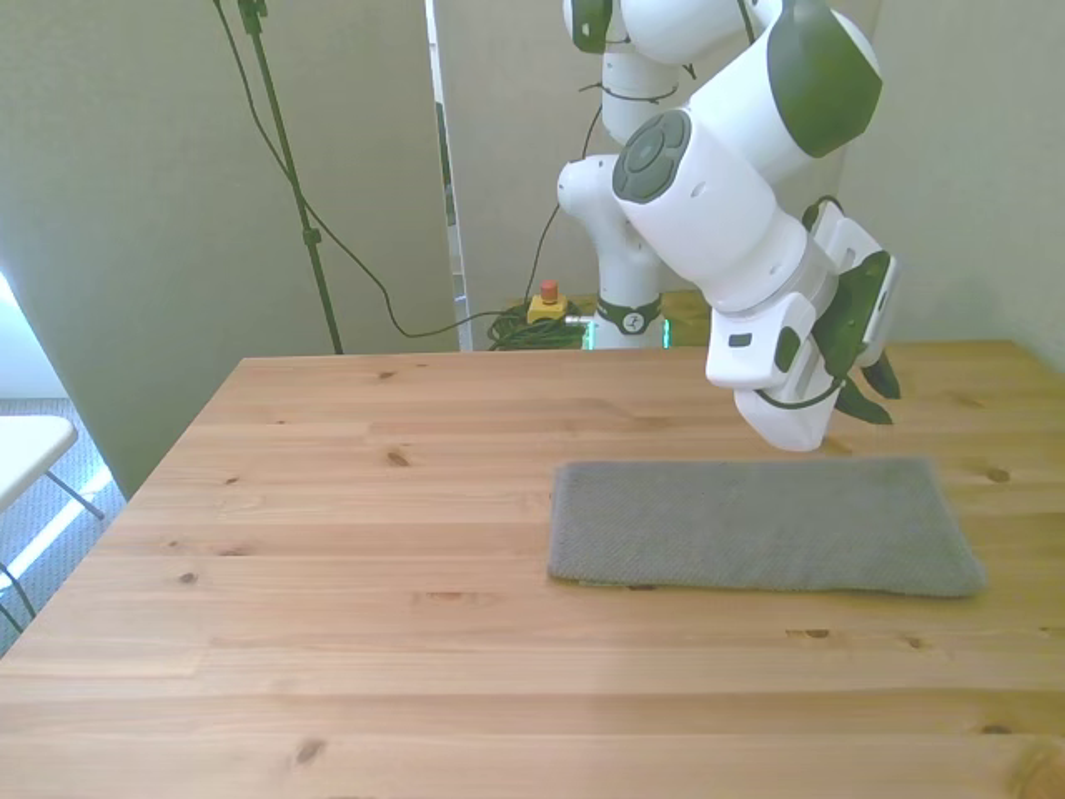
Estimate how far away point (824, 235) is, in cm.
53.4
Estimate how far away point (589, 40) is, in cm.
79.5
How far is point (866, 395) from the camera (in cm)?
56.8
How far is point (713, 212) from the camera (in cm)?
43.2
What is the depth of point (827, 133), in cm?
45.9
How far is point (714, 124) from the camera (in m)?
0.481
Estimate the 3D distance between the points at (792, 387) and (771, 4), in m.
0.289
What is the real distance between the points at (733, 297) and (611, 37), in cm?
47.5
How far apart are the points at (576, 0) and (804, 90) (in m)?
0.430
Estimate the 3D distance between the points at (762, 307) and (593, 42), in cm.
49.1
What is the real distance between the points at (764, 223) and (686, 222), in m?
0.057
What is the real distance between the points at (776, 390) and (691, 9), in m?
0.362
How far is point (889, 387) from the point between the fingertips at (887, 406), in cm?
2.3
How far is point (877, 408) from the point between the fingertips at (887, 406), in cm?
3.6
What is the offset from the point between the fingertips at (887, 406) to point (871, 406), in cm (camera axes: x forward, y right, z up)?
-3.3, -3.2, 0.0
